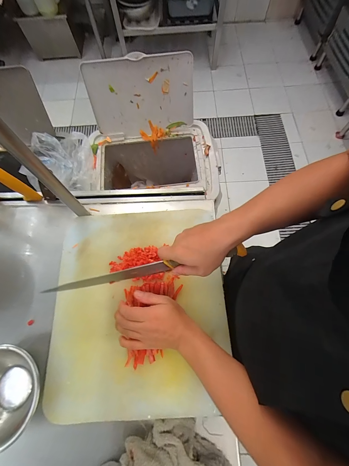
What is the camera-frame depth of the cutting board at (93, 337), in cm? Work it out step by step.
Edges: (133, 214), (133, 421)
Physical size across the view: about 42.4 cm
Size in pixels = 421 - 214 = 207 px
Focal length: about 220 px
Distance from the camera = focal length * physical size / size in pixels = 220 * 42.4 / 207 = 45.1 cm
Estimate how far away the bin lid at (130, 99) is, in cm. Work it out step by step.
Edges: (87, 93), (193, 93)
Physical size across the view: about 36.1 cm
Size in pixels = 193 - 87 = 106 px
Distance from the camera = focal length * physical size / size in pixels = 220 * 36.1 / 106 = 74.9 cm
